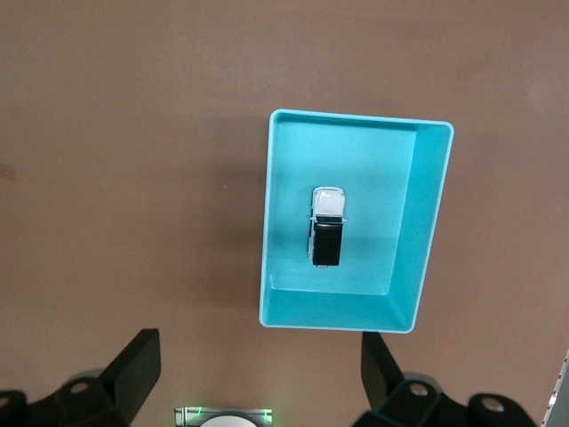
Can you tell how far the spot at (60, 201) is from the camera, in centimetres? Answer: 57cm.
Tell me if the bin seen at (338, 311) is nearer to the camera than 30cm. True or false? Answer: false
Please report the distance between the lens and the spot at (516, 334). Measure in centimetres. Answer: 66cm, roughly.
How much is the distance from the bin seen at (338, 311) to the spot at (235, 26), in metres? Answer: I get 0.47m.
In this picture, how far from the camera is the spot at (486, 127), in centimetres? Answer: It's about 54cm away.
